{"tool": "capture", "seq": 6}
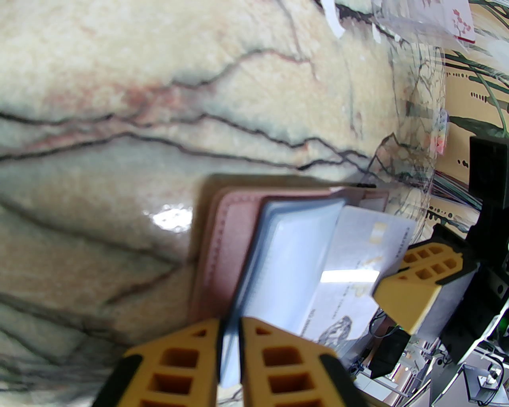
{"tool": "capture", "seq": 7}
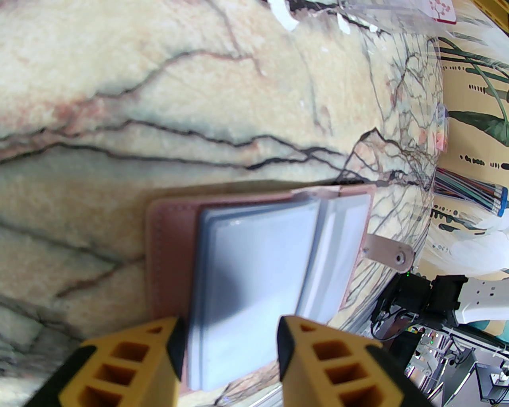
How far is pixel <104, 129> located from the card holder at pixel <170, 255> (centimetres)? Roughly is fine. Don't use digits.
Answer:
four centimetres
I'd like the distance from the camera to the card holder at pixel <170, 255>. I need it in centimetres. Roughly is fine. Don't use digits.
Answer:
eight centimetres
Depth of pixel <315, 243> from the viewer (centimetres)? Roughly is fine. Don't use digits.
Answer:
twelve centimetres
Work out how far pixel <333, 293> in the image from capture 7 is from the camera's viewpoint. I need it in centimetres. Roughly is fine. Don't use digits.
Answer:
sixteen centimetres
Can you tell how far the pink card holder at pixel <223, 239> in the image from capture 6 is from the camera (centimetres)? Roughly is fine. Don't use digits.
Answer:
eight centimetres
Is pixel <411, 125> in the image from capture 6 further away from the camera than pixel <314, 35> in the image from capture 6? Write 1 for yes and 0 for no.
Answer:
1
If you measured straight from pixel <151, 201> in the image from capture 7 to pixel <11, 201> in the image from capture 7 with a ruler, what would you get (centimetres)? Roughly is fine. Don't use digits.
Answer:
four centimetres
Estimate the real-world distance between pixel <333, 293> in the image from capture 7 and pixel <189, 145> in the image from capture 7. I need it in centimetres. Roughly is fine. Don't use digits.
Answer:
fourteen centimetres
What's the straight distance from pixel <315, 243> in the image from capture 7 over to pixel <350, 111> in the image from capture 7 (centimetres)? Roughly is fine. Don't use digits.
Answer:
eight centimetres
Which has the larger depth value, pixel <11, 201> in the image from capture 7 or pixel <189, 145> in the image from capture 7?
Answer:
pixel <189, 145> in the image from capture 7
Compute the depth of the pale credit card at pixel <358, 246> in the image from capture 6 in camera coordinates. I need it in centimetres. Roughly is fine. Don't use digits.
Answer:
twelve centimetres
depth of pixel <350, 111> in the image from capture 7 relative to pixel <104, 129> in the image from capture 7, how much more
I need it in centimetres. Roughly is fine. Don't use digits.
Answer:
seven centimetres
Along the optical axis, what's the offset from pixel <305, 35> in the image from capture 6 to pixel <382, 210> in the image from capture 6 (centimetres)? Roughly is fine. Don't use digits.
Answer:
eight centimetres
